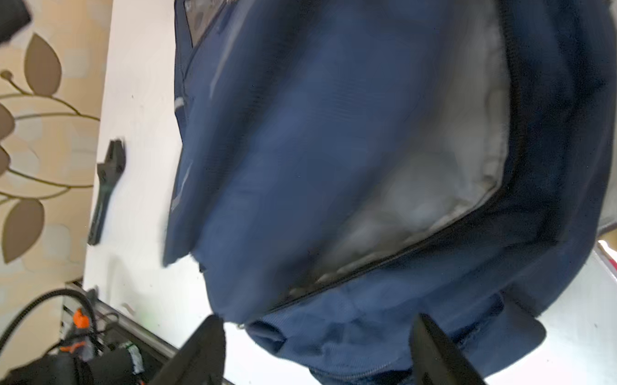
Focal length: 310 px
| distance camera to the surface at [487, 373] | 7 in. |
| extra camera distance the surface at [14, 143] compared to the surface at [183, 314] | 6 in. |
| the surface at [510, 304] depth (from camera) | 7 in. |
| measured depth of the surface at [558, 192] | 6 in. |
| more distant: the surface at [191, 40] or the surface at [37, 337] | The surface at [37, 337]. |
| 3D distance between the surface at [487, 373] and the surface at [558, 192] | 4 in. |
